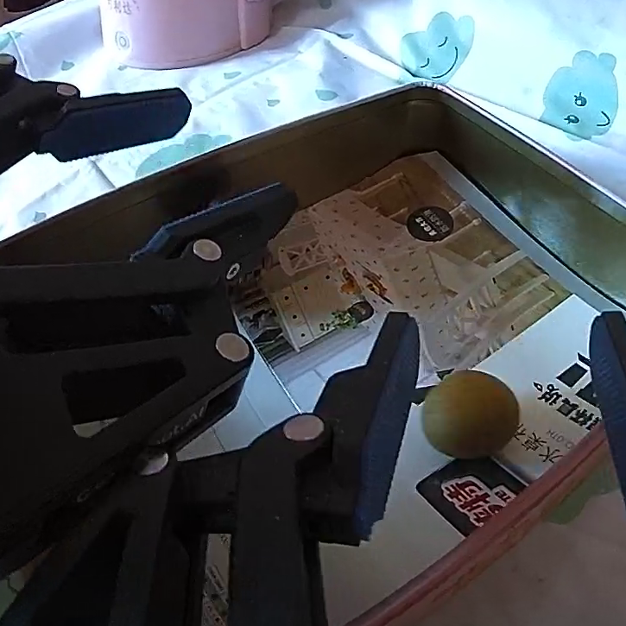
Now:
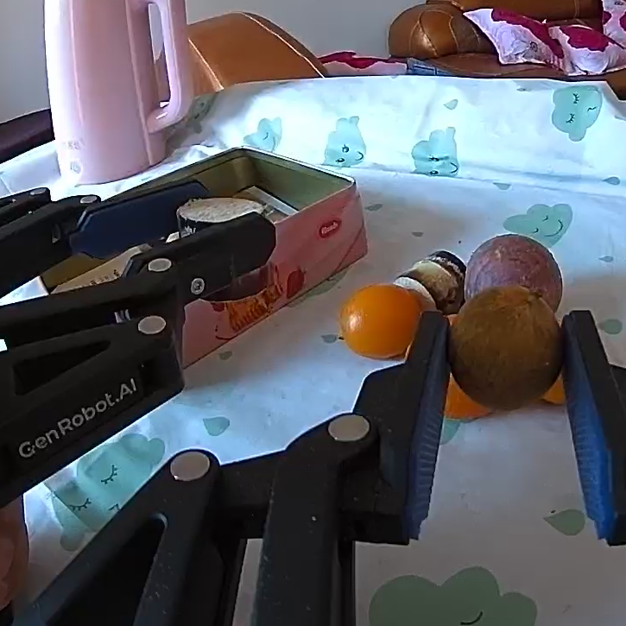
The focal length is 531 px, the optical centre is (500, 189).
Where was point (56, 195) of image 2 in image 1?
[87, 81]
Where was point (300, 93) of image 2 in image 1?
out of view
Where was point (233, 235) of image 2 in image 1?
moved
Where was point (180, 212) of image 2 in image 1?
moved
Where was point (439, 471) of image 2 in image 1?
out of view
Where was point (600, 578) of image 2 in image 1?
out of view
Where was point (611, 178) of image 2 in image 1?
out of view
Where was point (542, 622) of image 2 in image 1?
out of view
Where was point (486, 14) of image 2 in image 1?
out of view
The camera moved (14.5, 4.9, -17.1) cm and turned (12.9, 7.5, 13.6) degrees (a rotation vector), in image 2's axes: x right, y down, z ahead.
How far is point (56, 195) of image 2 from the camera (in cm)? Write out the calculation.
Match in image 1: (87, 81)
Lens distortion: too large to triangulate
Depth by eye ≈ 40.7 cm
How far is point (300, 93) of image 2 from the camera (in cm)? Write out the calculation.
Match in image 1: out of view, so can't triangulate
Depth by eye ≈ 50.2 cm
